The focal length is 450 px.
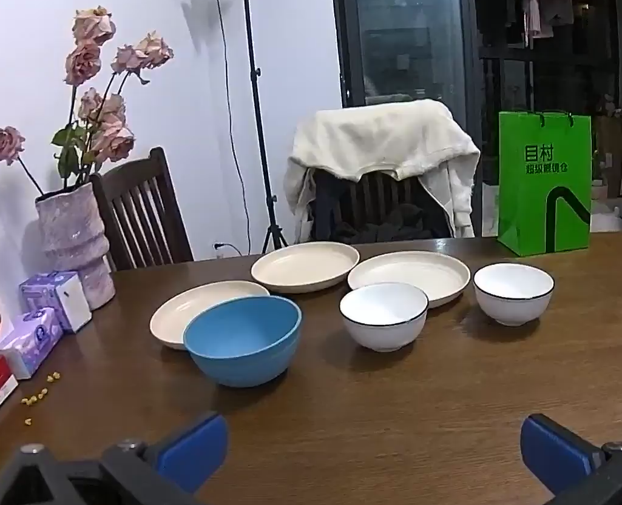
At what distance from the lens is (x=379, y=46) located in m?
2.157

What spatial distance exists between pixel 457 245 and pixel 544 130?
30.5 centimetres

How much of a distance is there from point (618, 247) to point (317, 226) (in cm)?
109.2

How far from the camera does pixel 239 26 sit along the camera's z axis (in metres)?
1.837

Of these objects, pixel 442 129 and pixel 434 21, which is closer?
pixel 442 129

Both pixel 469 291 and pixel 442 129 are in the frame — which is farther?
pixel 442 129

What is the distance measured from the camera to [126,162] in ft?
4.253

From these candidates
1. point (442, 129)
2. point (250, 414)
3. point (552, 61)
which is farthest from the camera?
point (552, 61)

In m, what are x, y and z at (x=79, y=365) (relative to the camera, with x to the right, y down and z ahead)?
(-0.393, 0.173, 0.666)

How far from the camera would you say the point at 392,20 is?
6.920 feet

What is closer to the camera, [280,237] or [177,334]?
[177,334]

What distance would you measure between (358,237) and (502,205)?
2.628 ft

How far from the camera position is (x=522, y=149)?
0.763 metres

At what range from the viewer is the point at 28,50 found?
80.2 centimetres

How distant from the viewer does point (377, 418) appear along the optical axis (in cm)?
47.0

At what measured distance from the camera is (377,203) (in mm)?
1700

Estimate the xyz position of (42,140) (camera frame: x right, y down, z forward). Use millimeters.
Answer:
(-619, -271, 883)

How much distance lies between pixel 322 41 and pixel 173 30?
0.737 meters

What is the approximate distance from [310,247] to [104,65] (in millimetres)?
834

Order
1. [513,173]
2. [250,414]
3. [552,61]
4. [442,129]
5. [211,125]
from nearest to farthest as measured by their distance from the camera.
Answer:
1. [250,414]
2. [513,173]
3. [442,129]
4. [211,125]
5. [552,61]

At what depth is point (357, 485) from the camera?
38.4 centimetres

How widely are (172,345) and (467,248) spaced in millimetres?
606

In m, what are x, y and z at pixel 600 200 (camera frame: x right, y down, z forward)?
(2.569, -0.546, 3.459)
